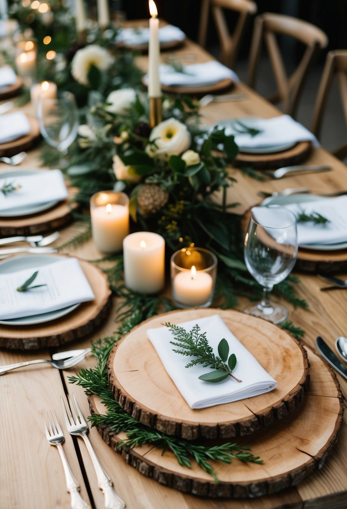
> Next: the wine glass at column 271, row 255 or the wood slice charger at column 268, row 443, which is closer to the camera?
The wood slice charger, I think.
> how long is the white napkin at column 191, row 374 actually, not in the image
I make the white napkin at column 191, row 374 about 0.187 m.
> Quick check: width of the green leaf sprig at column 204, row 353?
0.061 m or so.
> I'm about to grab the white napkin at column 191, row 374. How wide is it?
It measures about 0.119 m.
